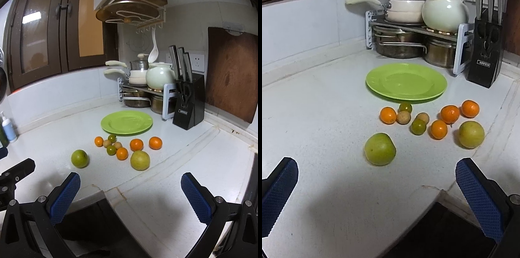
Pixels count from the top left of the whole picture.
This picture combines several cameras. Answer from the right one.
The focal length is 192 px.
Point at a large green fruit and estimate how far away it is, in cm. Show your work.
Pixel: (379, 148)
Edges: (371, 136), (387, 164)
Size in pixels = √((387 − 371)² + (164 − 136)²) = 32 px
Real size ≈ 5.0 cm
Depth = focal length × real size / size in pixels = 192 × 5.0 / 32 = 30.0 cm
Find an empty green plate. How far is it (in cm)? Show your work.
Pixel: (407, 81)
Edges: (365, 77), (446, 87)
Size in pixels = √((446 − 365)² + (87 − 77)²) = 82 px
Real size ≈ 21.7 cm
Depth = focal length × real size / size in pixels = 192 × 21.7 / 82 = 50.8 cm
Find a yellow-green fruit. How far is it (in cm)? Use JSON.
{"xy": [471, 134], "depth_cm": 30.0}
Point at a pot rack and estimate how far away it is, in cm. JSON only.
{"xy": [411, 30], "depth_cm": 59.9}
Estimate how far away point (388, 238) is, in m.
0.196
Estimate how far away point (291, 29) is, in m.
0.548
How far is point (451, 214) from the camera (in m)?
0.237
